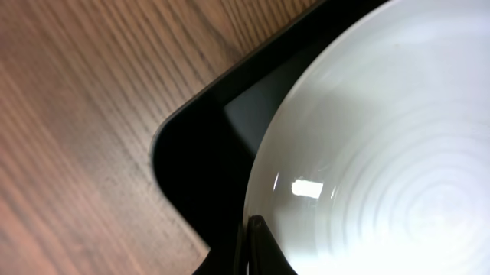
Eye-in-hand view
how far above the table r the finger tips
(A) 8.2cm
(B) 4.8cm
B
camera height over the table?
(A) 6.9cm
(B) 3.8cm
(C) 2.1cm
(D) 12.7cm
D
